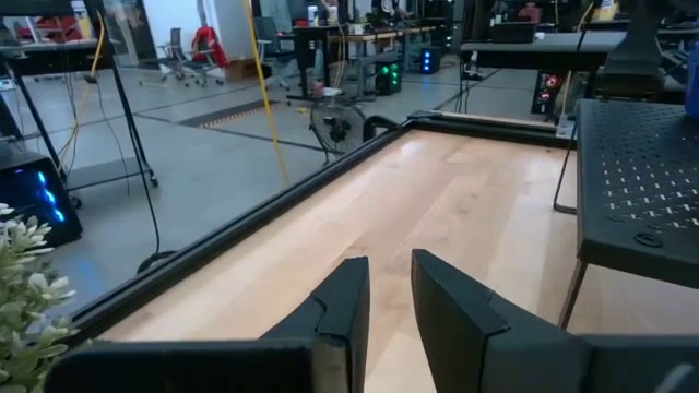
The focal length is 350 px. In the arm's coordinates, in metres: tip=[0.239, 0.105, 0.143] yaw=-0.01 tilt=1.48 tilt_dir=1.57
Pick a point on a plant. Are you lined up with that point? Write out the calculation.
Plant: pixel (35, 290)
Going straight down, the gripper lands: below the image
Error right in the image ≈ -0.134 m
Error up in the image ≈ 0.016 m
Image right, in the arm's axes = (cos(yaw), sin(yaw)) = (cos(-0.01), sin(-0.01)) = (1.000, -0.010)
Image up, in the arm's axes = (-sin(yaw), cos(yaw)) = (0.010, 1.000)
Move = error right × image right + error up × image up = -0.134 × (1.000, -0.010) + 0.016 × (0.010, 1.000) = (-0.134, 0.017) m
New position = tip + move = (0.239, 0.105) + (-0.134, 0.017) = (0.105, 0.122) m
Length of the move = √((-0.134)² + 0.017²) = 0.135 m
Lined up (within 0.02 m)? 0.135 ≥ 0.02, so no
